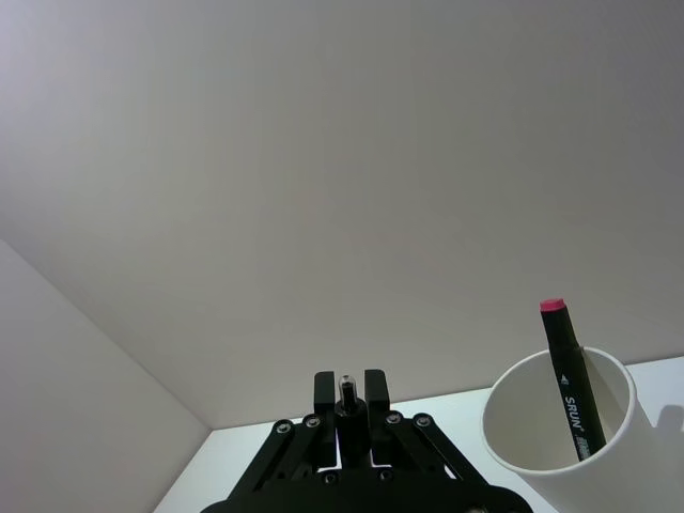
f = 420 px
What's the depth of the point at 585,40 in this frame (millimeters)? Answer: 238 mm.
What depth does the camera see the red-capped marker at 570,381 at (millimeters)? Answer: 252 mm.
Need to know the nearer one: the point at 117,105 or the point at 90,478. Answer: The point at 117,105.
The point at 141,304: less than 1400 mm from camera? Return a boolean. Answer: True
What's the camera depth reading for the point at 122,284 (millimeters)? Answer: 668 mm.
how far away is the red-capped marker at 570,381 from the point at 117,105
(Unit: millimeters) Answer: 461 mm.
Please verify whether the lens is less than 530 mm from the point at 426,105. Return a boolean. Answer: True
